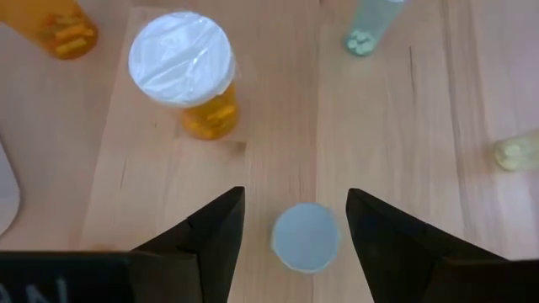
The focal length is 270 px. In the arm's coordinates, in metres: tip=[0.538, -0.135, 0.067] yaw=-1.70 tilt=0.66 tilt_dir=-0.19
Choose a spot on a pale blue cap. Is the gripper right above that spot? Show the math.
Pale blue cap: at (306, 237)
Going straight down, the gripper lands at: (296, 202)
Offset right in the image: about 0.005 m
Offset up in the image: about -0.013 m
Image right, in the arm's axes = (cos(yaw), sin(yaw)) = (cos(-1.70), sin(-1.70)) = (-0.129, -0.992)
Image up, in the arm's axes = (-sin(yaw), cos(yaw)) = (0.992, -0.129)
Move = offset right * image right + offset up * image up = 0.005 * (-0.129, -0.992) + (-0.013) * (0.992, -0.129) = (-0.014, -0.003) m
New position = tip + move = (0.538, -0.135) + (-0.014, -0.003) = (0.524, -0.138) m
Distance to move = sqrt((-0.014)^2 + (-0.003)^2) = 0.014 m
Lined up (within 0.02 m)? 0.014 < 0.02, so yes
